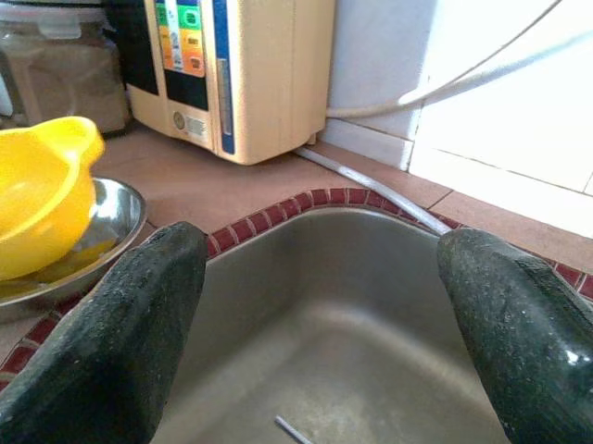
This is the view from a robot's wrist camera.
Operator: Find which of the point at (513,35) and the point at (7,27) lies farther from the camera. Tell me briefly.
Robot: the point at (7,27)
Operator: Quick one: depth of the point at (182,34)? Tell me briefly.
Robot: Maybe 0.34 m.
Operator: The point at (518,386) and the point at (414,228): which of them is farther from the lens? Tell me briefly.
Robot: The point at (414,228) is further away.
